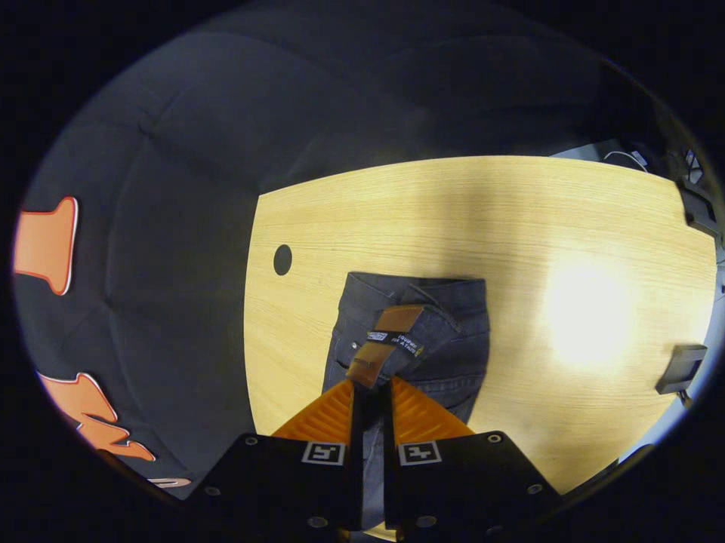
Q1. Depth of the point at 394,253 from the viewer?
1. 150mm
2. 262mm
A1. 2

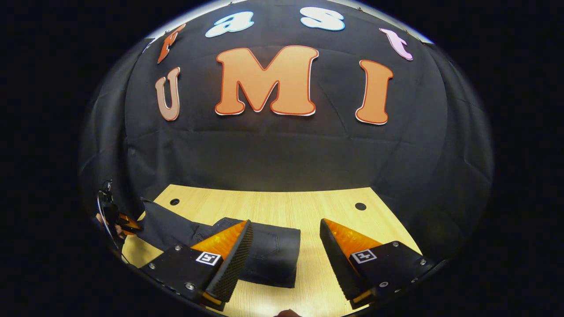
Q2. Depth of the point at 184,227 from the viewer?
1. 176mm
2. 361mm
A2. 2

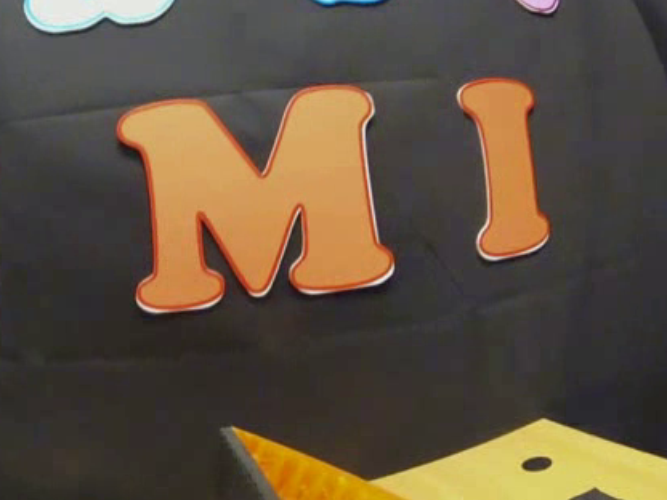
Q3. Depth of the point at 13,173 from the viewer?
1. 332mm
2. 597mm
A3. 2

